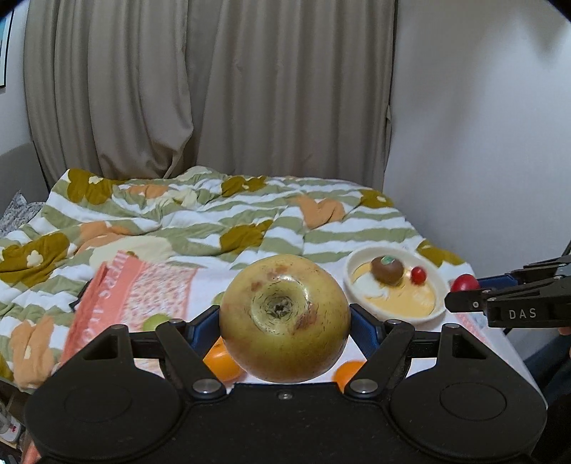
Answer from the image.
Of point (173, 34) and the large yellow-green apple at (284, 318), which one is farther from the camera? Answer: point (173, 34)
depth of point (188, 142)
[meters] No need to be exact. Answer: 1.29
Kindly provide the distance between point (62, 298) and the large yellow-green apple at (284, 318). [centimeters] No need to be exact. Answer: 81
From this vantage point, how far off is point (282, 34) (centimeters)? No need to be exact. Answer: 104
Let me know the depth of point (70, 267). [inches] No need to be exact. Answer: 26
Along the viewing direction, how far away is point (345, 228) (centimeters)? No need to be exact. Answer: 100
